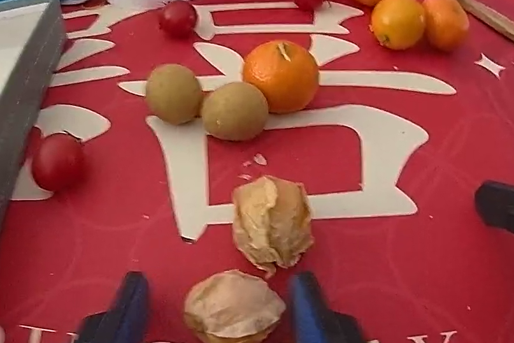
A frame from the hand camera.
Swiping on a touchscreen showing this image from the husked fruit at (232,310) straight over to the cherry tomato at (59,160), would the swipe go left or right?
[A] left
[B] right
A
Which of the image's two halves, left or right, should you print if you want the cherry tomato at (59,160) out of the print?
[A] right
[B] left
A
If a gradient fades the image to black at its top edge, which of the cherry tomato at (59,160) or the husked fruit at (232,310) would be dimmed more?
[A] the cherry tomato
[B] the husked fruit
A
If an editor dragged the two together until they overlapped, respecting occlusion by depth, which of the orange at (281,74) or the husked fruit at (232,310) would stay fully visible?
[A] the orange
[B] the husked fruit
B
